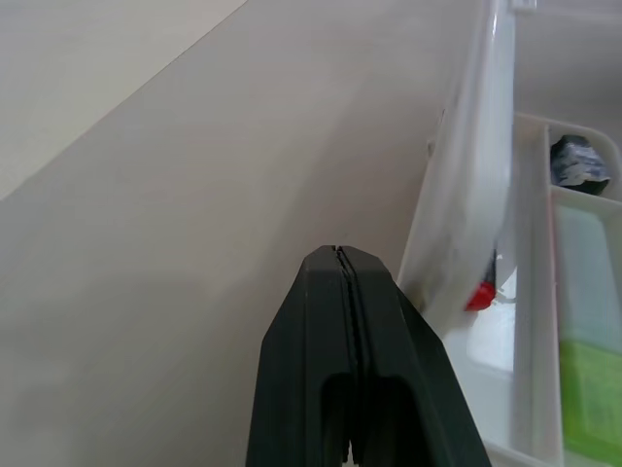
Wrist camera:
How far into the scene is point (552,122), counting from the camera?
0.205 m

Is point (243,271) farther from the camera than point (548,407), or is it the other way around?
Point (243,271)

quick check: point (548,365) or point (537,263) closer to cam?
Point (548,365)

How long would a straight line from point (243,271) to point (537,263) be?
0.125 m

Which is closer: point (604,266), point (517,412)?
Point (517,412)

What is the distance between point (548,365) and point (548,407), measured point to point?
0.015 m

